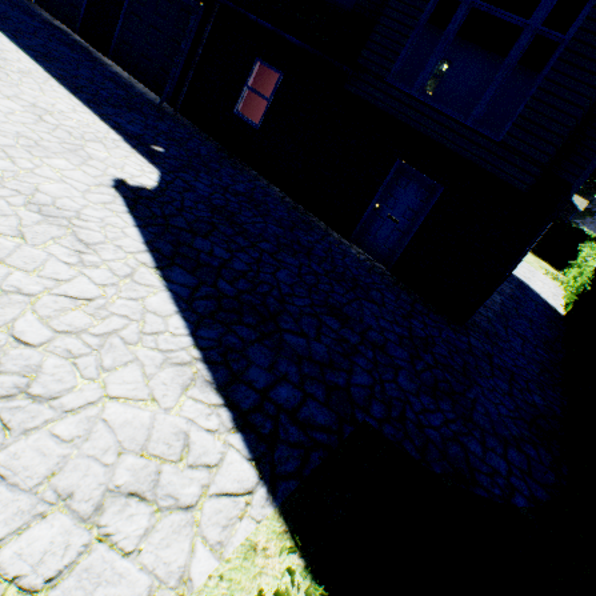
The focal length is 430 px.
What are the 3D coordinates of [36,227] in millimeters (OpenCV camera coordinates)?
(-3050, -851, 5049)

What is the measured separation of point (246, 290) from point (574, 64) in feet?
20.6

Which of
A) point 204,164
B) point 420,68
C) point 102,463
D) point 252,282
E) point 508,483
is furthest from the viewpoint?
point 420,68

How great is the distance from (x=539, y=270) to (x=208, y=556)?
75.3 feet

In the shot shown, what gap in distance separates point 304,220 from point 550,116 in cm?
534

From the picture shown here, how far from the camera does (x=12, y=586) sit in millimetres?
2568

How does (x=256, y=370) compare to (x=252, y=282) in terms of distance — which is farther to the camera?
(x=252, y=282)

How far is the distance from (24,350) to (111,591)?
6.53 feet

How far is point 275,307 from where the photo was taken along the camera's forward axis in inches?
243

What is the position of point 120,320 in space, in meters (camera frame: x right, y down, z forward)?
(-1.81, 0.21, 4.51)

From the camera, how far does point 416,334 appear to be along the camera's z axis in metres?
7.77

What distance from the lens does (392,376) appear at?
6.18 meters

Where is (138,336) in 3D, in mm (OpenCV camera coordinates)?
(-1605, 364, 4449)

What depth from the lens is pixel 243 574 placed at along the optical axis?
3.18 meters

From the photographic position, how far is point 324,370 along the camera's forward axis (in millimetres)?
5528

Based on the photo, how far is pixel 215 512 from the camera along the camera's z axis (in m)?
3.42

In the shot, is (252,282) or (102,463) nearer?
(102,463)

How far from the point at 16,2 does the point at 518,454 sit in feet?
65.5

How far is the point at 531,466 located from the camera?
19.8 ft

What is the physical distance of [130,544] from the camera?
118 inches

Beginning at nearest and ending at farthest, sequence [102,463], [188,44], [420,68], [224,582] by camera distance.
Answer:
[224,582] < [102,463] < [188,44] < [420,68]

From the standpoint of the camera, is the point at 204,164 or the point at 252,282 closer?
the point at 252,282

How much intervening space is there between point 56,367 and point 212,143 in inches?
365
